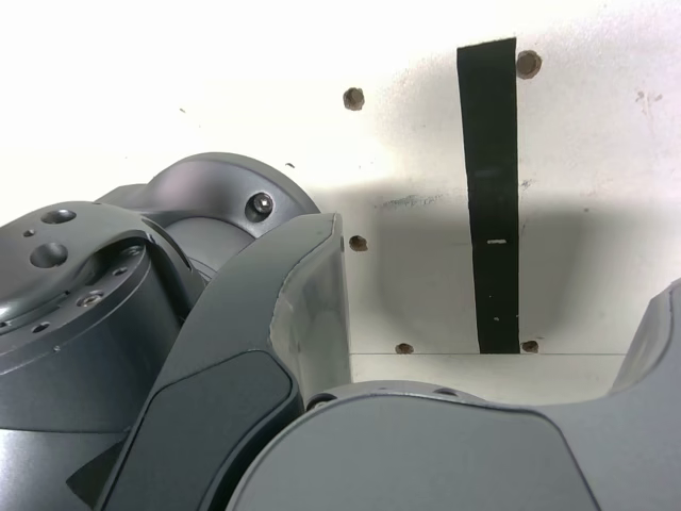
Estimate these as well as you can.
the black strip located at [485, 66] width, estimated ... 2 cm
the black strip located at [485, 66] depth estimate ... 15 cm
